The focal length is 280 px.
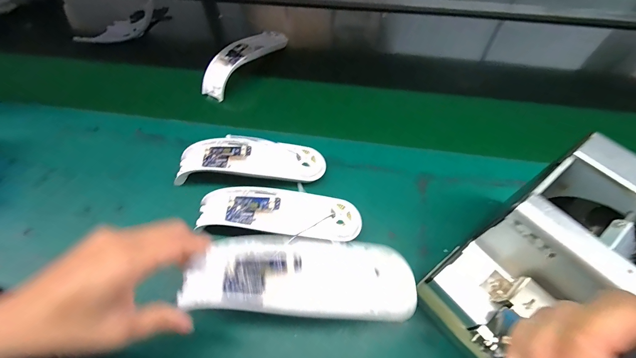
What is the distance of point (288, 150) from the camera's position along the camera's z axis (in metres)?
0.376

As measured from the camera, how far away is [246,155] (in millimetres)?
363

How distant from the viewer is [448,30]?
139.9 cm

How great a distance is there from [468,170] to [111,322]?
0.403 metres

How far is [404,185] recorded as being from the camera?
378mm

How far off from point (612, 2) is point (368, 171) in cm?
154.0

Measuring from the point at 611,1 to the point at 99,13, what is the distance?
6.193ft

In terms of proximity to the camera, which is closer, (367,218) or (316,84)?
(367,218)

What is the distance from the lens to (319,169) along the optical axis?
377 millimetres

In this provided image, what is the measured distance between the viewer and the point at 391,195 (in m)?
0.376

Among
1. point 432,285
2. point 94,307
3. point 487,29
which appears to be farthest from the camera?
point 487,29

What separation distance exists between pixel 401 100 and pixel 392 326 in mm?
346

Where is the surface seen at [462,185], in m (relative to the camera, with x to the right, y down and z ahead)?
(0.190, 0.008, 0.371)

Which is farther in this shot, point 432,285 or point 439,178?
point 439,178

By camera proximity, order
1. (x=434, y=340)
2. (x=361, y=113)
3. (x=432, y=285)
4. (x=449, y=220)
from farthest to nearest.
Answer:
(x=361, y=113) > (x=449, y=220) > (x=434, y=340) > (x=432, y=285)

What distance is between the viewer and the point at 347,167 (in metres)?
0.385

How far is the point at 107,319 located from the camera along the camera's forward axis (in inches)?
7.41

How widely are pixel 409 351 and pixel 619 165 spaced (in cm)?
24.0

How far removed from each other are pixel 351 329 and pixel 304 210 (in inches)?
5.29

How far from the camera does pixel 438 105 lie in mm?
445

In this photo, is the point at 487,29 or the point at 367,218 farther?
the point at 487,29

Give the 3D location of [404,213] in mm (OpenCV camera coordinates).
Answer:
(114, 45, 370)

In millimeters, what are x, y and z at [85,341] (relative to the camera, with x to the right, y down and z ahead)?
(-151, 106, 183)
